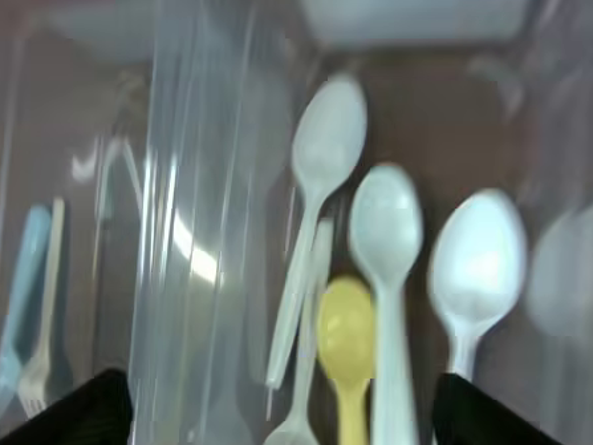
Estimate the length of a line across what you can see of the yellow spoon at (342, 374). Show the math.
Actual size: about 2.5 cm
Opposite edges: (324, 374), (374, 374)
Size in pixels = 374 - 324 = 50 px
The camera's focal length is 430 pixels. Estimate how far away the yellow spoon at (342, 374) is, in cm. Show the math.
Depth = focal length * actual size / size in pixels = 430 * 2.5 / 50 = 21.5 cm
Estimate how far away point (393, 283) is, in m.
0.208
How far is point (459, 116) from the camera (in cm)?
20.8
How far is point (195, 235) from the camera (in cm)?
25.9
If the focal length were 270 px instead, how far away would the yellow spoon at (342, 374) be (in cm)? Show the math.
Depth = focal length * actual size / size in pixels = 270 * 2.5 / 50 = 13.5 cm
